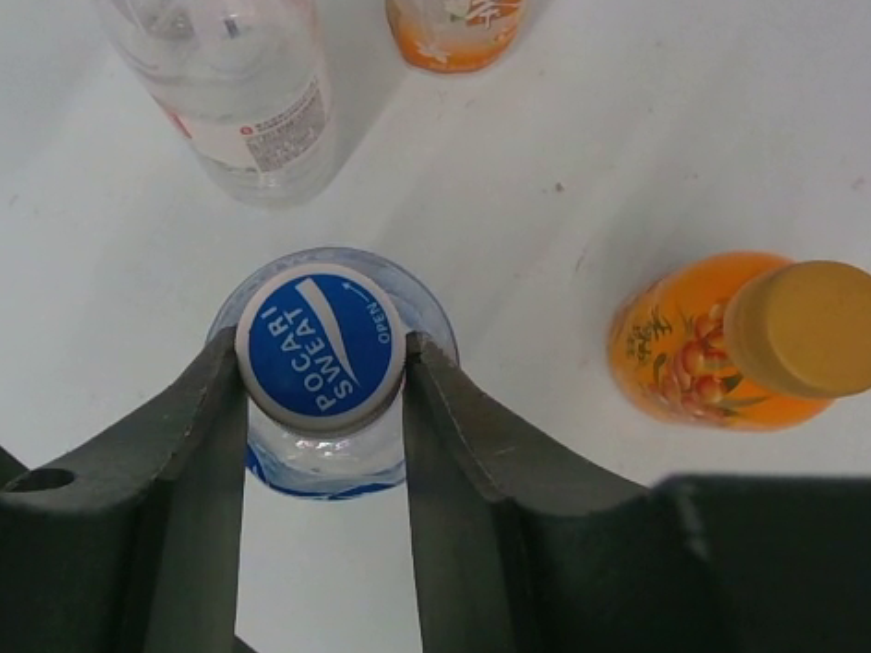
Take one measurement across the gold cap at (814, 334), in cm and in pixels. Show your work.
Physical size: about 3.9 cm
Edges: (814, 261), (814, 399)
Apparent size = 399 - 261 = 138 px
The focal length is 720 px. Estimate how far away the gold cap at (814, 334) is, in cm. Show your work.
Distance = focal length * physical size / apparent size = 720 * 3.9 / 138 = 20.3 cm
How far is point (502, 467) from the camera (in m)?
0.08
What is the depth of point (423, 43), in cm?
31.5
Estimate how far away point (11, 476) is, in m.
0.33
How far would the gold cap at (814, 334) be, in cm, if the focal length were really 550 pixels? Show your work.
Distance = focal length * physical size / apparent size = 550 * 3.9 / 138 = 15.5 cm
